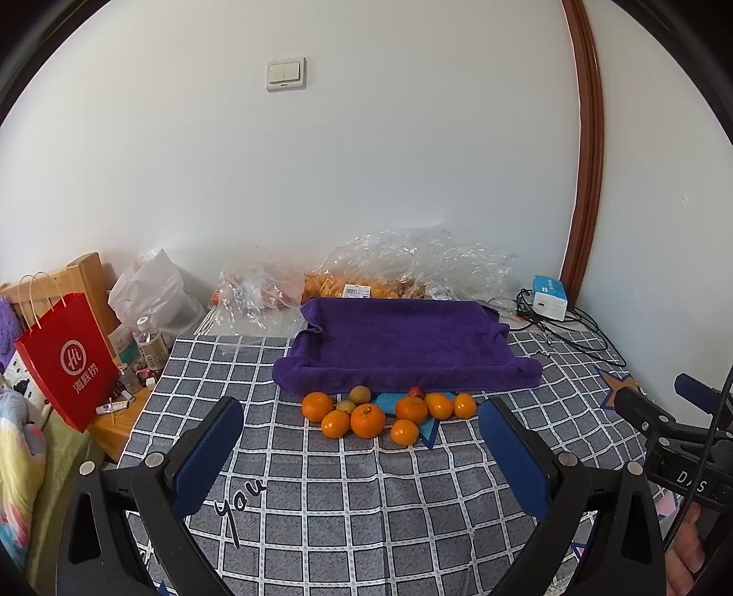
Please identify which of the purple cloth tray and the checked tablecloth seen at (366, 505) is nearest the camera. The checked tablecloth.
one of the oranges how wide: 0.042 m.
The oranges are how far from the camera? 0.305 m.
